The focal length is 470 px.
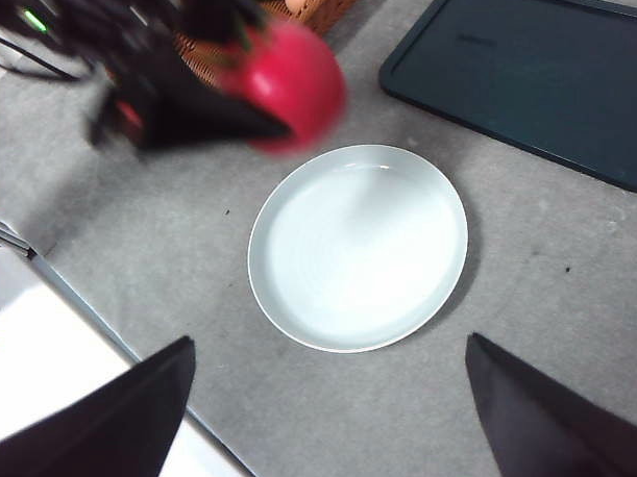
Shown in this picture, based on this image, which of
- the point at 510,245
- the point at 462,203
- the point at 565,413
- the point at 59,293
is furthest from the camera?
the point at 59,293

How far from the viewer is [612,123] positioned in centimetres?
36.8

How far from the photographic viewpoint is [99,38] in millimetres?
223

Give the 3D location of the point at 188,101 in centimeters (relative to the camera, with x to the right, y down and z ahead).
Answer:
(-6.4, -6.8, 23.4)

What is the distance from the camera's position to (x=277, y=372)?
1.247 feet

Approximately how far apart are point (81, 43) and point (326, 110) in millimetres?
121

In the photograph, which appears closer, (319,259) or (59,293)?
(319,259)

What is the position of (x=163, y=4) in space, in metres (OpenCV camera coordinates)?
(-0.074, -0.111, 0.226)

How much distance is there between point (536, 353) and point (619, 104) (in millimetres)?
214

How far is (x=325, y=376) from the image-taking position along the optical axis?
36.6cm

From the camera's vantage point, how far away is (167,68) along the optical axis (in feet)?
0.74

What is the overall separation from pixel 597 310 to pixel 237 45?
292 millimetres

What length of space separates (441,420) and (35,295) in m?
0.42

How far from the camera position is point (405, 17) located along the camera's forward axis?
492 millimetres

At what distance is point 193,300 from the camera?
0.43 metres

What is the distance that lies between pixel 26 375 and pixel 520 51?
55.4cm

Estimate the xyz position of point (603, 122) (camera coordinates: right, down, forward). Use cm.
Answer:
(22.7, -9.3, 37.1)

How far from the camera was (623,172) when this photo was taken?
13.72 inches

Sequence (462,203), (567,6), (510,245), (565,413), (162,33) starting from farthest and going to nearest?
(567,6)
(462,203)
(510,245)
(162,33)
(565,413)

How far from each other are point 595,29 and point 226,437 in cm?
46.6

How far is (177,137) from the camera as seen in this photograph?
0.806 ft

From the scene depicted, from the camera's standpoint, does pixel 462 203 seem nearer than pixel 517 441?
No
